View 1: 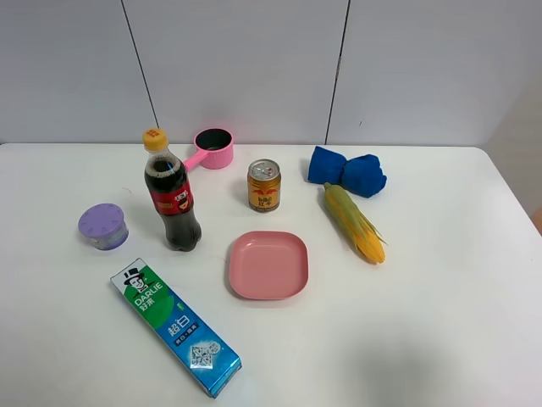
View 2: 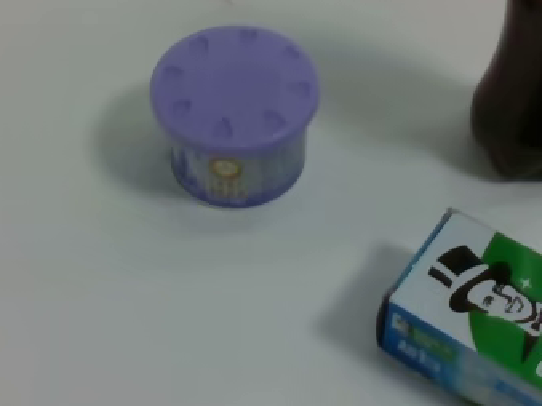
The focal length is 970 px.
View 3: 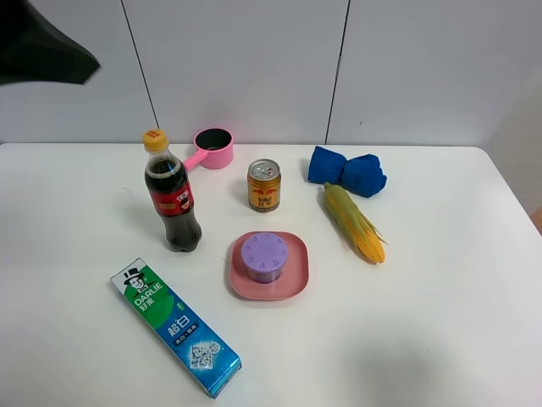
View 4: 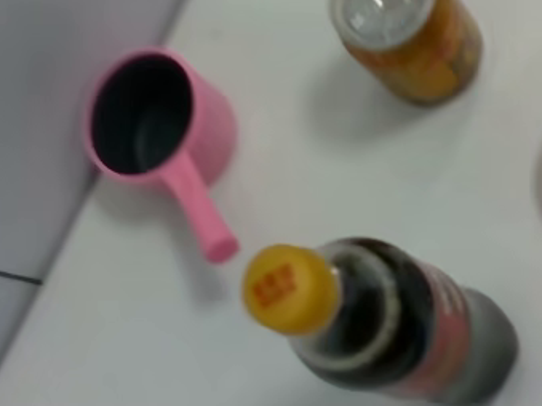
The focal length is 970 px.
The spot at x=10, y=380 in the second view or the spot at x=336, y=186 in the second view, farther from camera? The spot at x=336, y=186 in the second view is more distant.
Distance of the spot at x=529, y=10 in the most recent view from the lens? 55.3cm or so.
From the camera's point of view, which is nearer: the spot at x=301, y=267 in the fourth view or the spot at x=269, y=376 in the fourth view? The nearer one is the spot at x=301, y=267 in the fourth view.
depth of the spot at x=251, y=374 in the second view Looks like 41.1cm.
